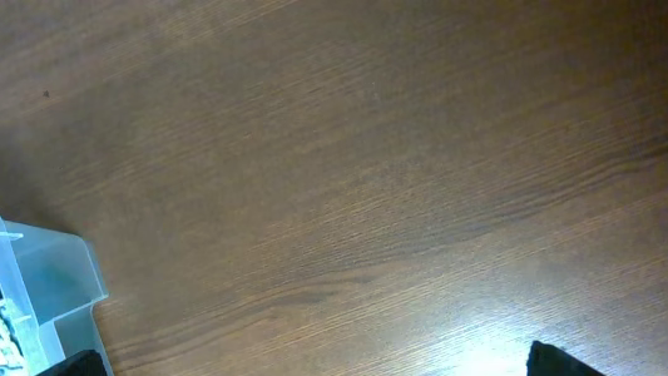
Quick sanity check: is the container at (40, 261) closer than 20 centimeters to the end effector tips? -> No
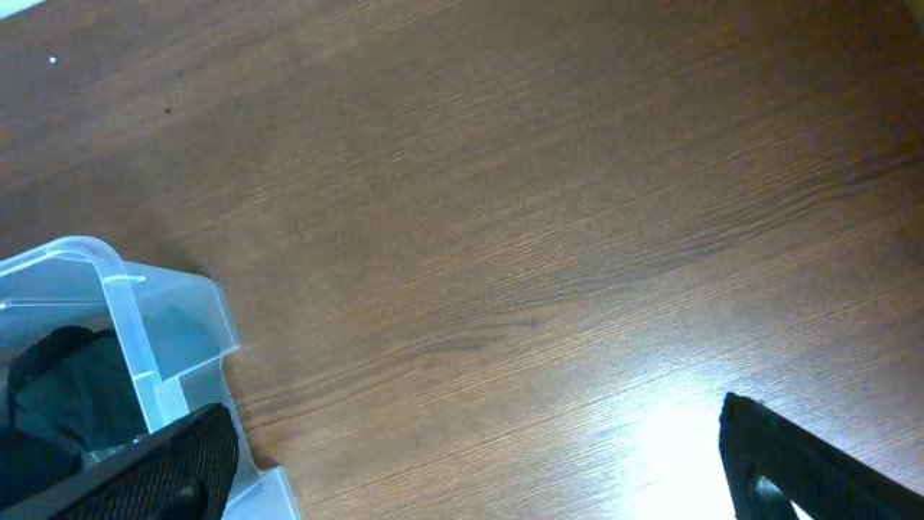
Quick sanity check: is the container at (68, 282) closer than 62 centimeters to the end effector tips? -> Yes
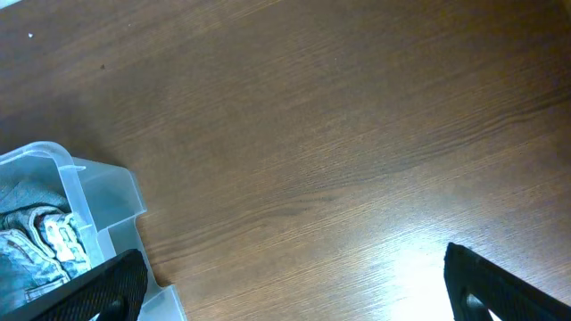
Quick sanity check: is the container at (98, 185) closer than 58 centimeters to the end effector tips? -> Yes
